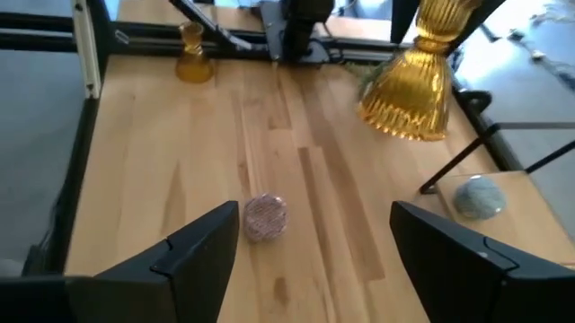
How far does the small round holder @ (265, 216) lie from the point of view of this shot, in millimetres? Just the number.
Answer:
385
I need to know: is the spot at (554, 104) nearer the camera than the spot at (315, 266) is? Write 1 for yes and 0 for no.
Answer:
0
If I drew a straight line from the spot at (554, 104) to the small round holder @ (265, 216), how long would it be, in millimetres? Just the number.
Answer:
2856
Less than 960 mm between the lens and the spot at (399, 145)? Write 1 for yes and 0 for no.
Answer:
1
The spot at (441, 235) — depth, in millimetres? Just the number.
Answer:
76
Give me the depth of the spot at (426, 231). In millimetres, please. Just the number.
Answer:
83
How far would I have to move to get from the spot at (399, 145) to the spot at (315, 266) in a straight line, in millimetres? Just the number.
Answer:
292
